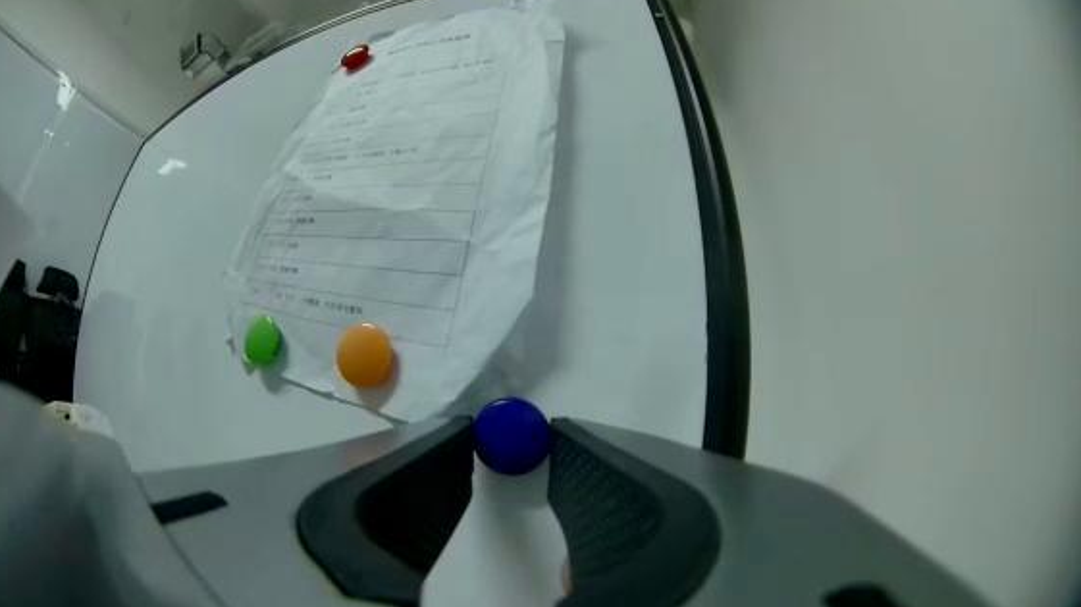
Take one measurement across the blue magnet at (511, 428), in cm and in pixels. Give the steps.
Actual span ≈ 2.7 cm
Endpoints: (511, 397), (511, 475)
Span in the image = 475 - 397 = 78 px
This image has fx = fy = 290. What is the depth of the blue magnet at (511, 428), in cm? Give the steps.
Distance from the camera = focal length · actual span / span in the image = 290 · 2.7 / 78 = 10.0 cm
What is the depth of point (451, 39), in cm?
18.7
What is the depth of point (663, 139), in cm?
13.2
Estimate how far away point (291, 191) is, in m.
0.172
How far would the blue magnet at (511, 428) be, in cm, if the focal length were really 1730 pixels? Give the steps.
Distance from the camera = focal length · actual span / span in the image = 1730 · 2.7 / 78 = 59.9 cm
